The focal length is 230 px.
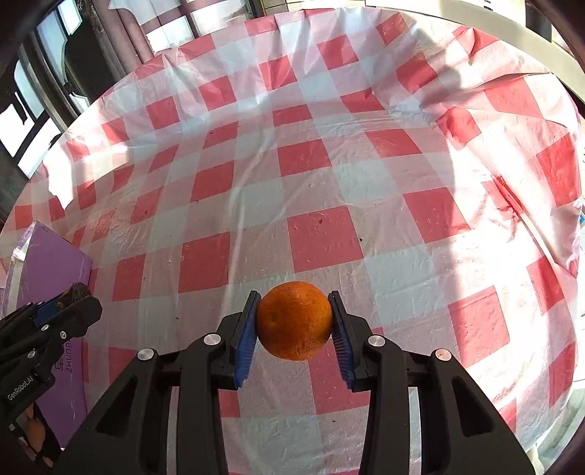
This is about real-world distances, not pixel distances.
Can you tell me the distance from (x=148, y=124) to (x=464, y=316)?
0.544m

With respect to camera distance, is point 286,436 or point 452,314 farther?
point 452,314

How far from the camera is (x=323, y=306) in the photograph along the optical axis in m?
0.100

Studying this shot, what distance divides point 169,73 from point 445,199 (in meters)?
0.454

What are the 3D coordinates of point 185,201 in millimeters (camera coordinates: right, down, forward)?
(-144, -55, 274)

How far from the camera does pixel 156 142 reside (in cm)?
34.5

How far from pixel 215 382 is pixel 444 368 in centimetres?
7.8

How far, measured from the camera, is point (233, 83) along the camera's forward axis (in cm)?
30.4

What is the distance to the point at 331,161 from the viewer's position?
0.884 ft

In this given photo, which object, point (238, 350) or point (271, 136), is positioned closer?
point (238, 350)

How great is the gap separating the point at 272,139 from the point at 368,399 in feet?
1.113

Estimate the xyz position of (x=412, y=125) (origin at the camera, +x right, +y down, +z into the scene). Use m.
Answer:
(0.189, -0.186, 0.288)

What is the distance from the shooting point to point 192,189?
0.930 ft

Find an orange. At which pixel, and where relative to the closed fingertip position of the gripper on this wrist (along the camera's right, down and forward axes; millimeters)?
[294,320], offset (-1, -3, -36)

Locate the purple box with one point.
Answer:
(48, 263)

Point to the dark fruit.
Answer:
(79, 291)

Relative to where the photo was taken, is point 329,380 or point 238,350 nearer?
point 238,350

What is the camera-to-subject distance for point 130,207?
296 mm

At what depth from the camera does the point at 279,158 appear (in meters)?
0.284

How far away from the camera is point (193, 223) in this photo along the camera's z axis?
10.02 inches
